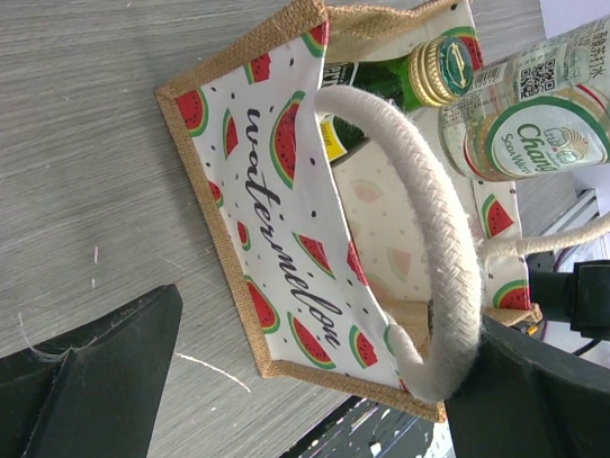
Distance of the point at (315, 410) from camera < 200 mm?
no
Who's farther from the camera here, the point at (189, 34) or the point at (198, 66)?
point at (189, 34)
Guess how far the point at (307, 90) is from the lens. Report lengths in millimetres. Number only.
195
